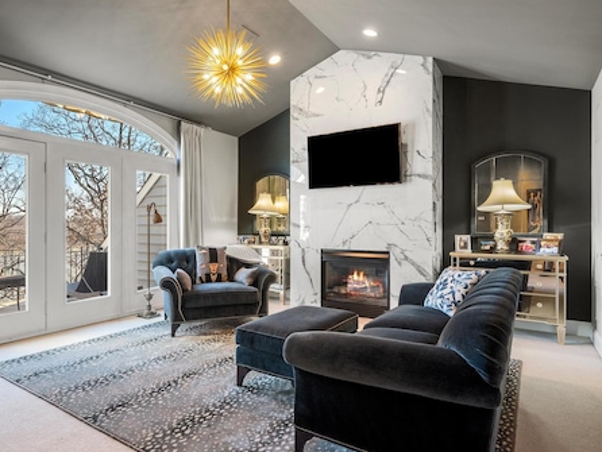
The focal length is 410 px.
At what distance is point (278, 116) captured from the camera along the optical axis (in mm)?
6583

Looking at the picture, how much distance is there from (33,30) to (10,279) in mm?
2418

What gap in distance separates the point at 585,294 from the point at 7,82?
6.32 m

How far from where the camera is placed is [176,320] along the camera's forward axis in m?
4.17

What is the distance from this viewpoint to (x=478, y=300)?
2.11 meters

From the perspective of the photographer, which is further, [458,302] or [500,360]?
[458,302]

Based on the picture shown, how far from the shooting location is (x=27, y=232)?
158 inches

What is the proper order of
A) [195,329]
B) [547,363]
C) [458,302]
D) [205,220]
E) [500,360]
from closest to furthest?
[500,360] → [458,302] → [547,363] → [195,329] → [205,220]

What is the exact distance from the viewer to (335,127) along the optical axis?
546cm

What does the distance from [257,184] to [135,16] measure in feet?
11.1

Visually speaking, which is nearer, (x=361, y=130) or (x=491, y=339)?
(x=491, y=339)

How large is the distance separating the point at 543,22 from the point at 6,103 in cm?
485

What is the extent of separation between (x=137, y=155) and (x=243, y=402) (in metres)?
3.71

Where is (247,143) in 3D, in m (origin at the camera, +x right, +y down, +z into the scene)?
(-0.93, -1.40, 6.86)

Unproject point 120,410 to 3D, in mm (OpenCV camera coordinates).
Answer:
(-1162, 1187, 2524)

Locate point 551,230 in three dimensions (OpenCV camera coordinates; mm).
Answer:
(2735, 44, 4756)

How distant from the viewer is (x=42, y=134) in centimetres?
415

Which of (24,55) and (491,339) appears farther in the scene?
(24,55)

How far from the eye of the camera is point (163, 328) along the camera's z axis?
14.6ft

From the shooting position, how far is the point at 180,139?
5.73 metres

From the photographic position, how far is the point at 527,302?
4.47m

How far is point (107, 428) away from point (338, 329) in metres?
1.62

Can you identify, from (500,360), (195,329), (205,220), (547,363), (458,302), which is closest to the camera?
(500,360)
